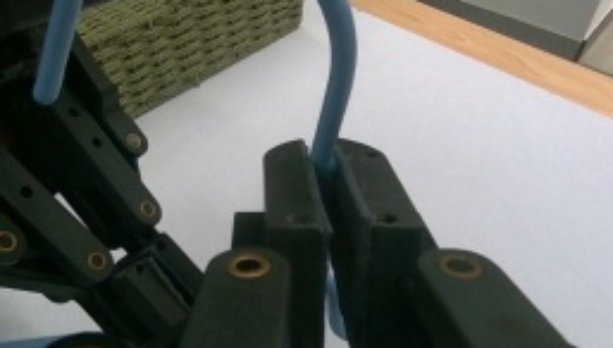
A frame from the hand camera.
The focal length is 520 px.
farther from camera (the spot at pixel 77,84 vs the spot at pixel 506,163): the spot at pixel 506,163
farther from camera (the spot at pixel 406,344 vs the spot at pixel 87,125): the spot at pixel 87,125
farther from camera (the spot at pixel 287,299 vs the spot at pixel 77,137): the spot at pixel 77,137
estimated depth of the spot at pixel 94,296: 13 cm
